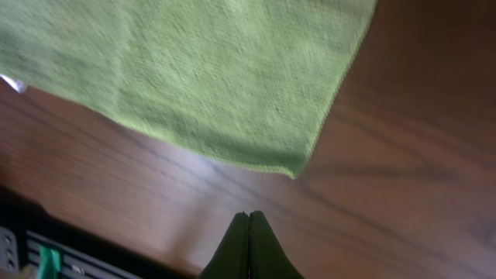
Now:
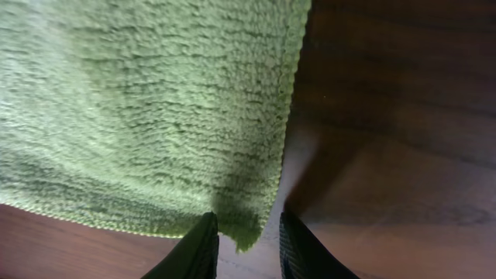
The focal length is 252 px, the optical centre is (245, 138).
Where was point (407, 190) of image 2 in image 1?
[366, 157]
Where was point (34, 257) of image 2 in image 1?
[110, 193]
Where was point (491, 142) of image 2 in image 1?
[398, 138]
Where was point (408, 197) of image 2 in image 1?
[367, 161]
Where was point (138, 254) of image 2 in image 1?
[203, 192]
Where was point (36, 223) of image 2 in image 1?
[137, 162]
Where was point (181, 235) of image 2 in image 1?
[253, 170]
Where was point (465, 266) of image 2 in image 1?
[387, 204]
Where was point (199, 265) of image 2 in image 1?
on the gripper
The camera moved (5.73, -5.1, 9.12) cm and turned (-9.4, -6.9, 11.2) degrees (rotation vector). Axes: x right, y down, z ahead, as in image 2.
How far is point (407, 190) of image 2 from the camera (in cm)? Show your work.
Match in image 1: (366, 157)
Lens distortion: small
With the camera's turn undone = (366, 157) rotated by (9.4, 6.9, -11.2) degrees = (404, 87)
Shift in y = 87 - 190 = -103 px
Pixels from centre = 87 - 138 = -51 px
Depth = (focal length * move down - pixels from centre * move ahead) / shift = (252 * (-5.1) - (-51) * 9.12) / (-103) = (-1285.2 - (-465.12)) / (-103) = -820.08 / (-103) = 8.0 cm
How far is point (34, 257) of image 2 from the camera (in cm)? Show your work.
Match in image 1: (110, 193)
Lens distortion: small
With the camera's turn undone = (110, 193) rotated by (9.4, 6.9, -11.2) degrees = (158, 170)
Shift in x = 158 - 34 = 124 px
Pixels from centre = 158 - 245 = -87 px
Depth = (focal length * move right - pixels from centre * move ahead) / shift = (252 * 5.73 - (-87) * 9.12) / 124 = (1443.96 - (-793.44)) / 124 = 2237.4 / 124 = 18.0 cm
